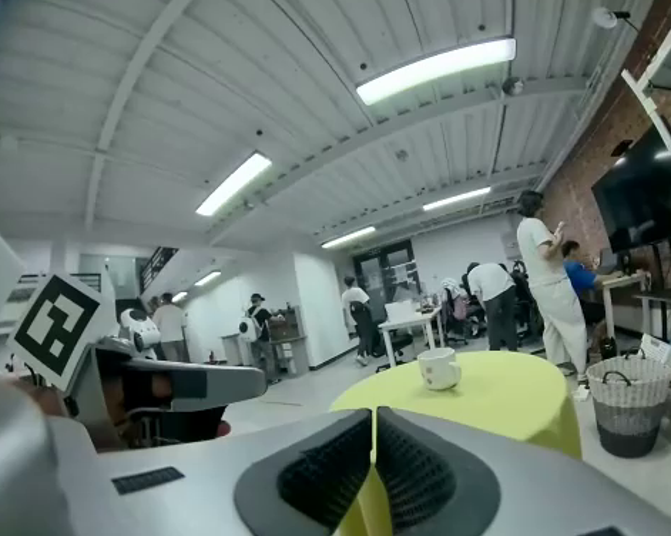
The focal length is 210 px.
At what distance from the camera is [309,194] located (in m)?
3.914

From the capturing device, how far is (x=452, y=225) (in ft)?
17.371

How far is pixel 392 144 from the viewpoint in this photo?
288.5 cm

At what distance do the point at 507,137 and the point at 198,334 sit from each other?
29.526 ft

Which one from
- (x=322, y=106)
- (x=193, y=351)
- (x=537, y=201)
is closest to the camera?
(x=537, y=201)

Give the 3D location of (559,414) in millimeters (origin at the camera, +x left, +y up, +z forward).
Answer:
(-389, -248, 200)

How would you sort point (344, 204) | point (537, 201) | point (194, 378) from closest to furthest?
1. point (194, 378)
2. point (537, 201)
3. point (344, 204)

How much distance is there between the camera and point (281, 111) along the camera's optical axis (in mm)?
2154

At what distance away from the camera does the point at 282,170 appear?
311.9cm

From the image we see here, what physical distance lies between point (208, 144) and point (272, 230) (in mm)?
2727

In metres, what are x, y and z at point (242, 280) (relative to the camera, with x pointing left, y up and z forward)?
(2.417, -0.273, 5.553)

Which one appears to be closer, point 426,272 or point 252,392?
point 252,392

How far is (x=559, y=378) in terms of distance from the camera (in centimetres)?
29.7

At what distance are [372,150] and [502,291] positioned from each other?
8.566 ft

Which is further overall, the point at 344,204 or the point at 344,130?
the point at 344,204

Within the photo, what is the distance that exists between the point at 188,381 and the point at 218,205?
10.534 feet

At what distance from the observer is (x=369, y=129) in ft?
8.333

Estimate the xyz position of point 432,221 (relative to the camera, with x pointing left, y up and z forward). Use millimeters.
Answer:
(-2518, 1290, 5357)

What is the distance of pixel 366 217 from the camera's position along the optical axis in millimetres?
5046

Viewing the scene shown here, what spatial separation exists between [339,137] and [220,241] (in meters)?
3.373

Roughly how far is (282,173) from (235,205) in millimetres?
1129

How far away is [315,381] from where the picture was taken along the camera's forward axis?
11.625 feet
